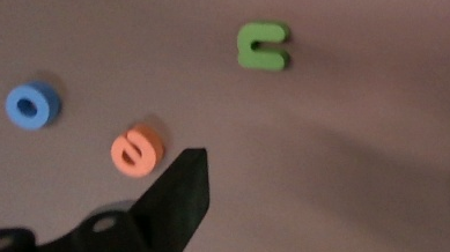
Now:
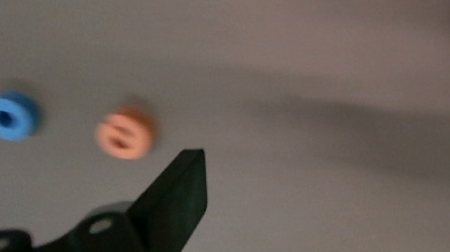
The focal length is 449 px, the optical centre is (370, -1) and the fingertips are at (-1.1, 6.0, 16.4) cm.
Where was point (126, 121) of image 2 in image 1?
[140, 139]
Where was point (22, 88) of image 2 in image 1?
[51, 81]
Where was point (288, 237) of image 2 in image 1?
out of view
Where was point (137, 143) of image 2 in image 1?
[145, 163]
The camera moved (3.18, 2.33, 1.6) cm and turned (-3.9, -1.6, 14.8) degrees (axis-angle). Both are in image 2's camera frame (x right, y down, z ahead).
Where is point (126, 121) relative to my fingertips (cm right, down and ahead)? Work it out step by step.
Same point in image 1: (140, 139)
Lens distortion: small
Without the rotation = (140, 139) rotated by (3.9, 1.6, -14.8) degrees = (198, 155)
Shift in x = 198 − 126 = 72 px
Pixels from centre = 198 − 370 = -172 px
Depth = (focal length × move right − pixels from centre × move ahead) ÷ shift = (449 × 3.18 − (-172) × 1.6) ÷ 72 = (1427.82 − (-275.2)) ÷ 72 = 1703.02 ÷ 72 = 23.7 cm
Right of the camera ≈ -13.1 cm
Down from the camera ≈ 6.5 cm
Offset = (right, down, depth) − fingertips = (-13.1, 6.5, 23.7) − (-1.1, 6.0, 16.4) = (-12.0, 0.5, 7.3) cm
Between the fingers? no
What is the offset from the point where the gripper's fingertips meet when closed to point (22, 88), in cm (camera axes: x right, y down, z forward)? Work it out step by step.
Same point in image 1: (51, 81)
Lens distortion: small
Without the rotation = (51, 81) rotated by (3.9, 1.6, -14.8) degrees = (101, 123)
Shift in x = 101 − 22 = 79 px
Pixels from centre = 101 − 370 = -269 px
Depth = (focal length × move right − pixels from centre × move ahead) ÷ shift = (449 × 3.18 − (-269) × 1.6) ÷ 79 = (1427.82 − (-430.4)) ÷ 79 = 1858.22 ÷ 79 = 23.5 cm
Right of the camera ≈ -18.5 cm
Down from the camera ≈ 4.7 cm
Offset = (right, down, depth) − fingertips = (-18.5, 4.7, 23.5) − (-1.1, 6.0, 16.4) = (-17.4, -1.3, 7.1) cm
Between the fingers? no
